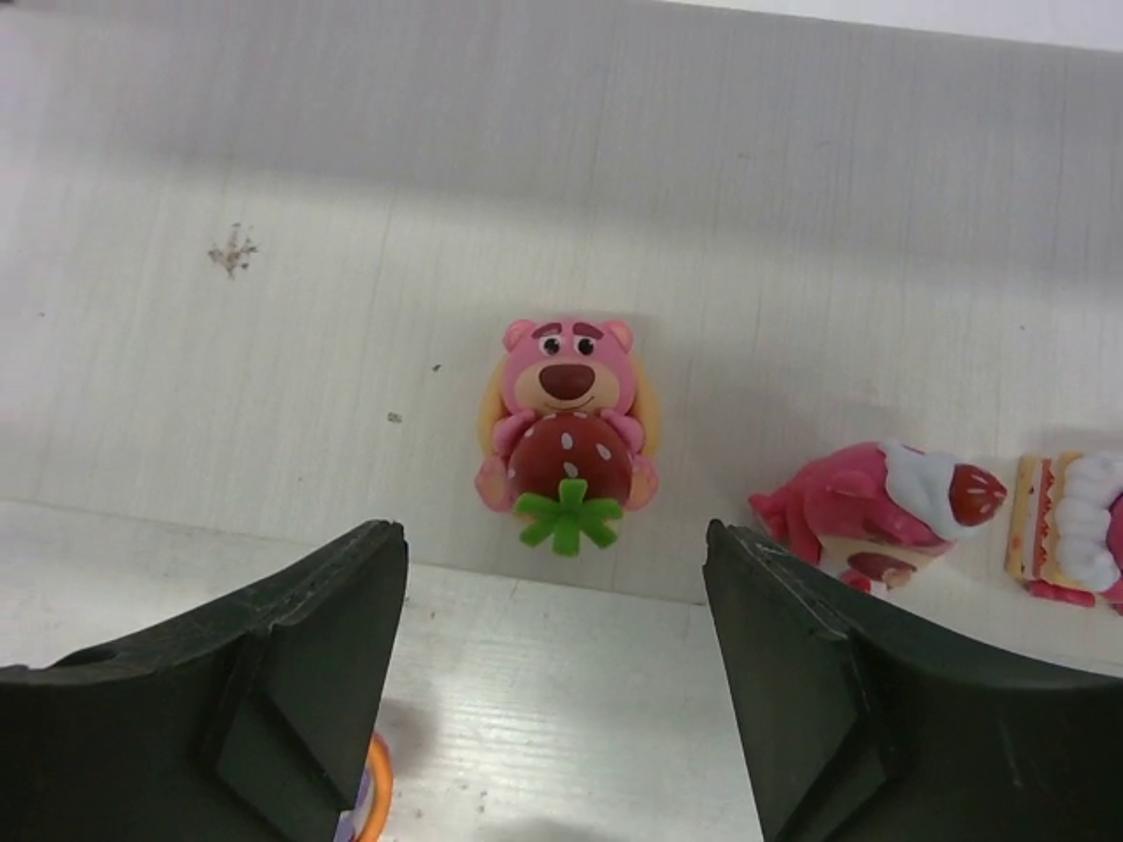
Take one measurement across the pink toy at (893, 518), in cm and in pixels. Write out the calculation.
Physical span: about 3.4 cm
Edge pixels: (842, 449), (928, 564)
Span in the image = sqrt((928 - 842)^2 + (564 - 449)^2) = 144 px
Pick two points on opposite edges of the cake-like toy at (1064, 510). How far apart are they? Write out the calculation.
Physical span: about 4.1 cm
Edge pixels: (1064, 453), (1064, 600)
Span in the image = 600 - 453 = 147 px
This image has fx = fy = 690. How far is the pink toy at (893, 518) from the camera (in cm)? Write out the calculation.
Depth = focal length * physical span / span in the image = 690 * 3.4 / 144 = 16.3 cm
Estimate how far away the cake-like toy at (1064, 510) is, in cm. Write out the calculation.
Depth = focal length * physical span / span in the image = 690 * 4.1 / 147 = 19.2 cm
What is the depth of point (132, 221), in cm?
22.8
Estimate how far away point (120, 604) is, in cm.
27.5
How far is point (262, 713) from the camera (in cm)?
8.0
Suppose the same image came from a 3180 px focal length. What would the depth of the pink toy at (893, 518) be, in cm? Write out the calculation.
Depth = focal length * physical span / span in the image = 3180 * 3.4 / 144 = 75.1 cm
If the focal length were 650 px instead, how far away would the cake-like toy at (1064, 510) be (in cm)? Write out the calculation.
Depth = focal length * physical span / span in the image = 650 * 4.1 / 147 = 18.1 cm
